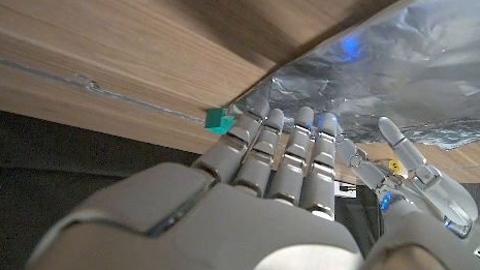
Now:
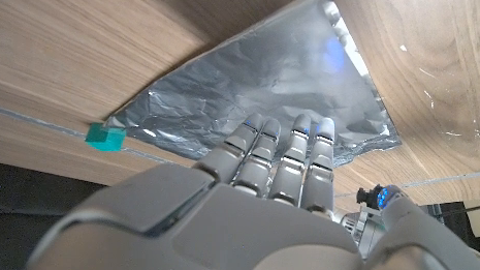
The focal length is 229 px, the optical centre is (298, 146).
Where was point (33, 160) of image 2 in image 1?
[151, 136]
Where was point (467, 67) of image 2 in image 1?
out of view
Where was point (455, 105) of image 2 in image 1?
out of view
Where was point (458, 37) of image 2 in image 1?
out of view
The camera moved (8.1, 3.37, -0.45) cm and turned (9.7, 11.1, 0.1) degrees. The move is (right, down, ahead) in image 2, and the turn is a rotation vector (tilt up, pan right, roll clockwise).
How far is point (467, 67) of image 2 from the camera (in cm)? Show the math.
Same point in image 1: out of view, so can't triangulate
Estimated depth: about 20.3 cm
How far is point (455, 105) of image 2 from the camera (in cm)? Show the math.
Same point in image 1: out of view, so can't triangulate
Estimated depth: about 25.1 cm
